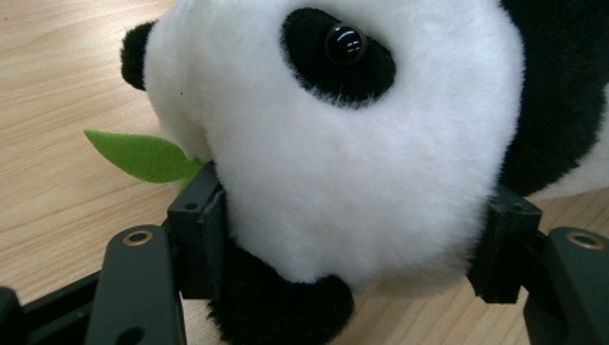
From the point at (358, 328), how far is the point at (371, 243)?
1) 0.7 cm
2) 3.2 cm
3) 1.5 cm
4) 7.0 cm
=> 4
From the white fur at (345, 144), how far is the green felt leaf at (144, 154)?
1) 19.9 cm
2) 7.0 cm
3) 33.5 cm
4) 11.8 cm
=> 2
From the point at (306, 291), how far is the point at (98, 72)?
1) 62.5 cm
2) 115.9 cm
3) 18.2 cm
4) 33.7 cm
=> 3
From the point at (50, 237), how far is the point at (221, 305)?
1) 3.4 cm
2) 2.1 cm
3) 9.4 cm
4) 5.7 cm
=> 3
which of the green felt leaf at (144, 154) and the white fur at (345, 144) does the camera see from farther away
1) the white fur
2) the green felt leaf
=> 2
Find the distance between the point at (371, 243) and the camera.
1) 7.2 cm
2) 3.7 cm
=> 1
is the point at (221, 305) closer than 20 cm to the camera
1) Yes
2) No
=> 1
Distance of the point at (98, 72) from the lens?
1) 18.0 cm
2) 39.1 cm
3) 84.5 cm
=> 1
